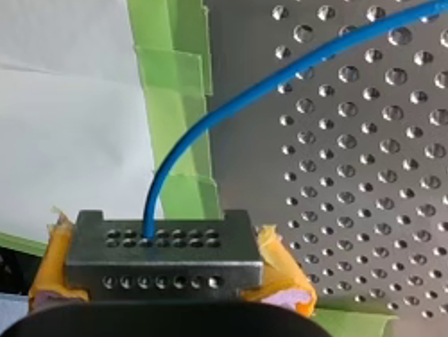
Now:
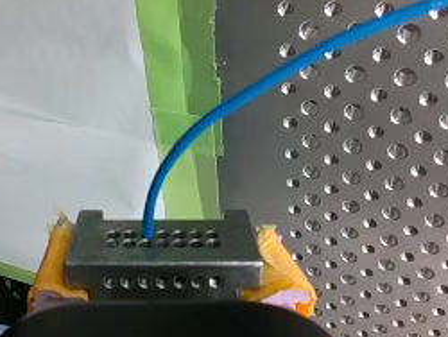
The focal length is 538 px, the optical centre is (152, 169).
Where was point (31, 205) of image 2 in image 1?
[16, 165]
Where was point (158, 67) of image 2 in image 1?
out of view
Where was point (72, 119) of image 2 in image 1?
[53, 67]
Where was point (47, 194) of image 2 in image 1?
[32, 152]
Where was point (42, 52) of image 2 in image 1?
out of view
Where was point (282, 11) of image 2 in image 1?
out of view
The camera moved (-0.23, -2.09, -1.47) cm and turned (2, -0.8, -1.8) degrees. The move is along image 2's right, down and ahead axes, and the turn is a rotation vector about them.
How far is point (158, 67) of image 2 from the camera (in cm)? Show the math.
In image 1: out of view, so can't triangulate
Estimated depth ≈ 28.9 cm
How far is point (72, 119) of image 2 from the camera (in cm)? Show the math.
In image 1: (53, 67)
Lens distortion: small
With the camera's turn undone = (53, 67) rotated by (-2, 0.8, 1.8) degrees = (64, 84)
Disparity in y = 84 - 119 = -35 px
Pixels from centre = 84 - 169 = -85 px
Depth = (focal length * move down - pixels from centre * move ahead) / disparity = (538 * (-2.09) - (-85) * (-1.47)) / (-35) = (-1124.42 - 124.95) / (-35) = -1249.37 / (-35) = 35.7 cm
